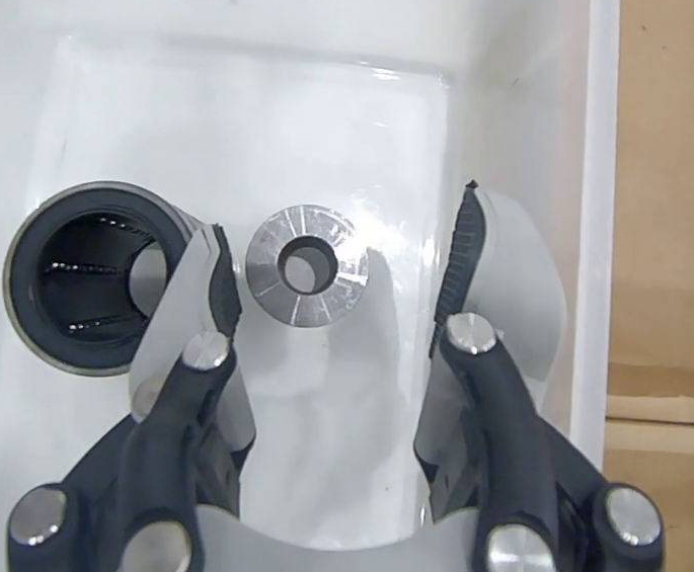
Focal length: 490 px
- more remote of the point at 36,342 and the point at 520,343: The point at 36,342.
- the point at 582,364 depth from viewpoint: 11.0 cm.
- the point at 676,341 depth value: 20.7 cm.
